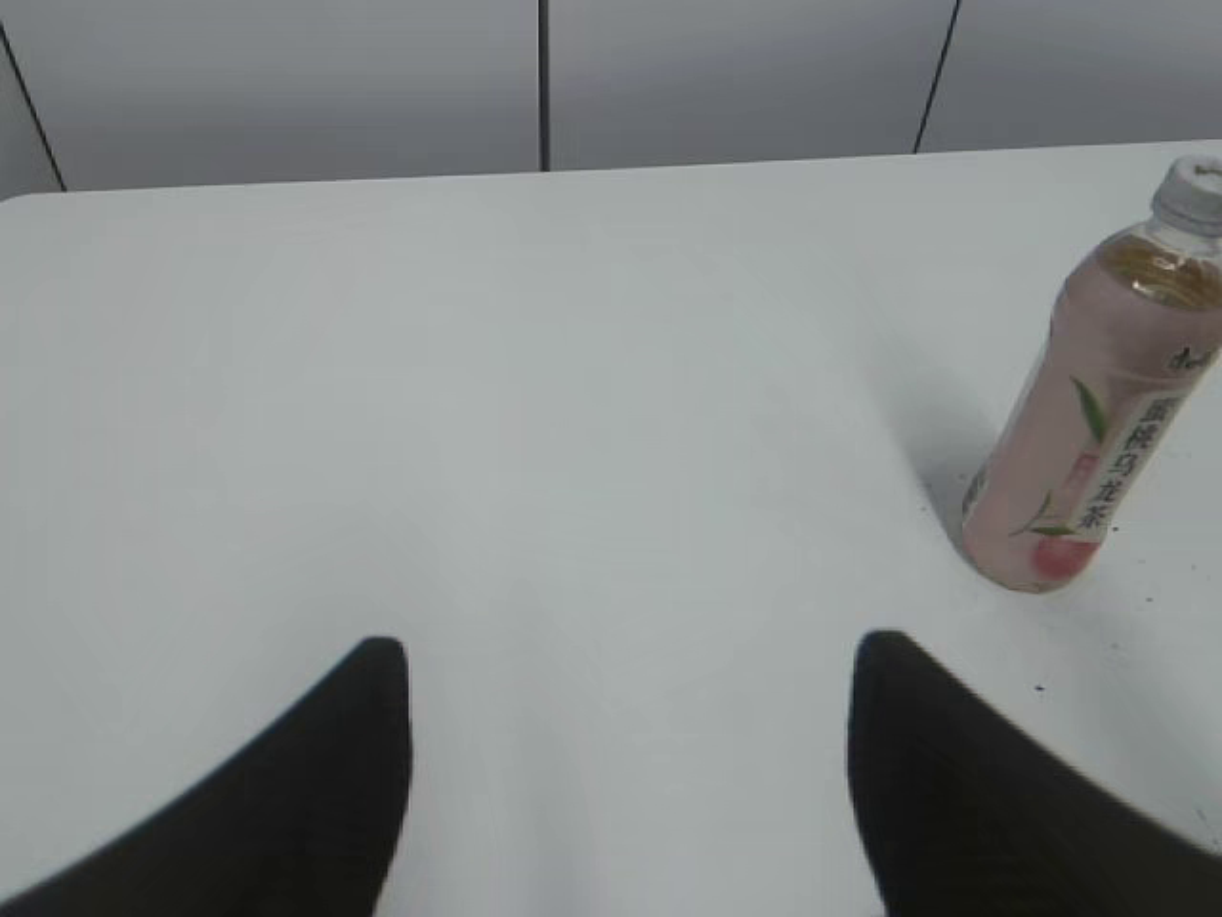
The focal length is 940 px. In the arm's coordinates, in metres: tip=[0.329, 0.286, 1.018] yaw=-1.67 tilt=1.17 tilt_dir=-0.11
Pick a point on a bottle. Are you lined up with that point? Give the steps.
Bottle: at (1091, 446)
Where the gripper would land if it went straight down: below the picture
Gap right in the picture: about 0.201 m
Gap up in the picture: about 0.219 m
Picture right, in the arm's axes = (cos(yaw), sin(yaw)) = (cos(-1.67), sin(-1.67)) = (-0.099, -0.995)
Picture up, in the arm's axes = (-sin(yaw), cos(yaw)) = (0.995, -0.099)
Move = gap right * picture right + gap up * picture up = 0.201 * (-0.099, -0.995) + 0.219 * (0.995, -0.099) = (0.198, -0.222) m
Target = tip + move = (0.329, 0.286) + (0.198, -0.222) = (0.527, 0.064) m
Distance to move = sqrt(0.198^2 + (-0.222)^2) = 0.297 m
Lined up (within 0.02 m)? 0.297 >= 0.02, so no
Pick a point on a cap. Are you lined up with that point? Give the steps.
Cap: at (1192, 193)
Where the gripper would land if it went straight down: below the picture
Gap right in the picture: about 0.206 m
Gap up in the picture: about 0.243 m
Picture right, in the arm's axes = (cos(yaw), sin(yaw)) = (cos(-1.67), sin(-1.67)) = (-0.099, -0.995)
Picture up, in the arm's axes = (-sin(yaw), cos(yaw)) = (0.995, -0.099)
Move = gap right * picture right + gap up * picture up = 0.206 * (-0.099, -0.995) + 0.243 * (0.995, -0.099) = (0.221, -0.229) m
Target = tip + move = (0.329, 0.286) + (0.221, -0.229) = (0.550, 0.057) m
Distance to move = sqrt(0.221^2 + (-0.229)^2) = 0.318 m
Lined up (within 0.02 m)? 0.318 >= 0.02, so no
